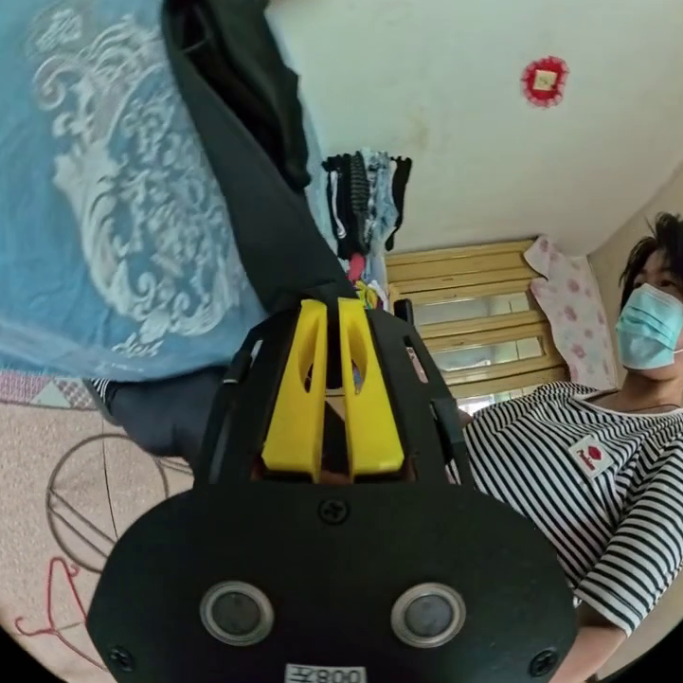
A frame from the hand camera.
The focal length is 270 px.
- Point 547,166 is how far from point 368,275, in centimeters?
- 171.3 centimeters
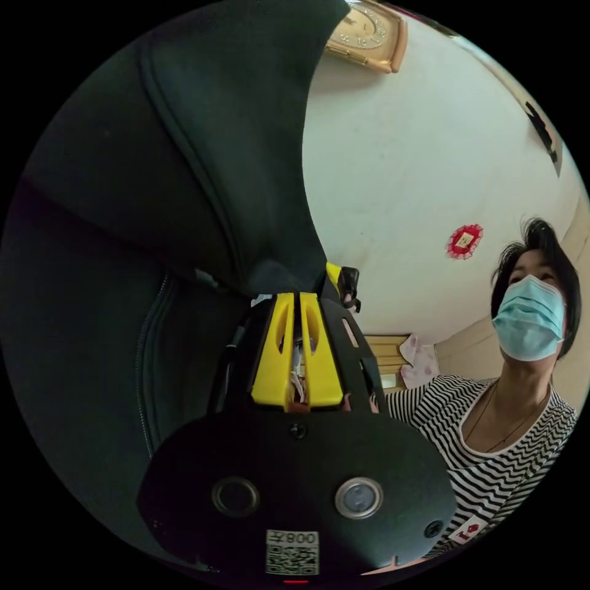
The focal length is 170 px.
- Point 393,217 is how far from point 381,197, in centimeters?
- 15.6 centimeters
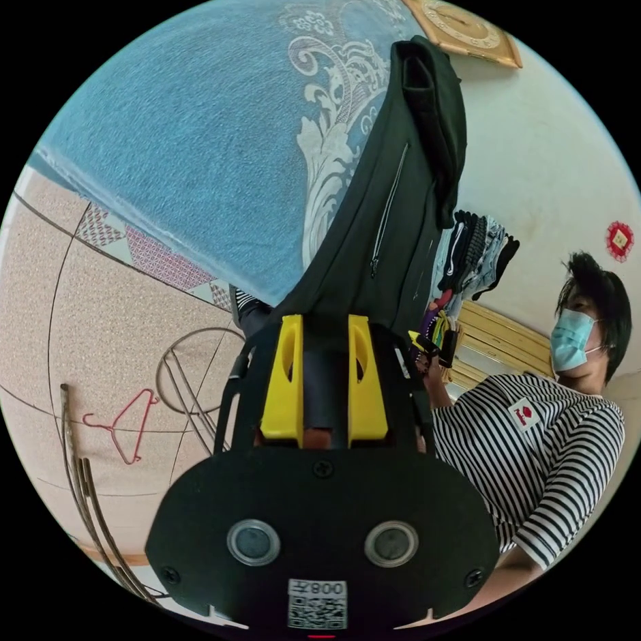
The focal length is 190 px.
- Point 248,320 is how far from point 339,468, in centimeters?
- 67.9 centimeters
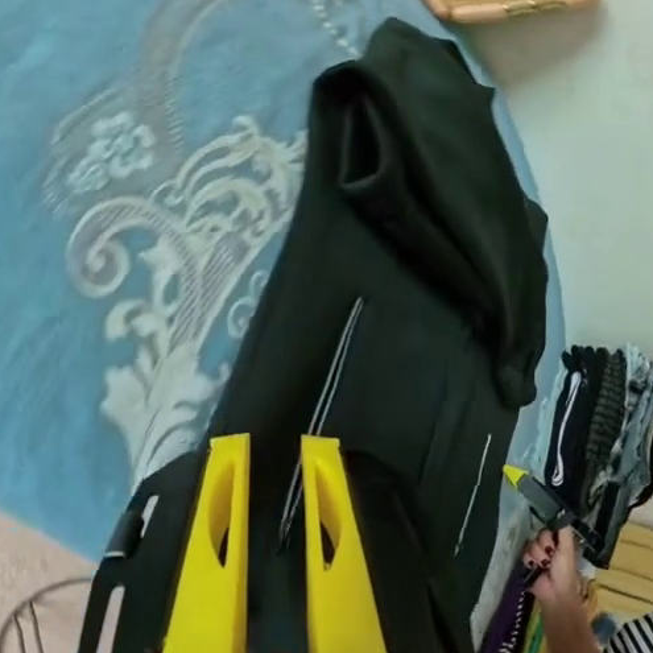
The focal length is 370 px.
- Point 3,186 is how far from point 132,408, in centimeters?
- 17.2 centimeters
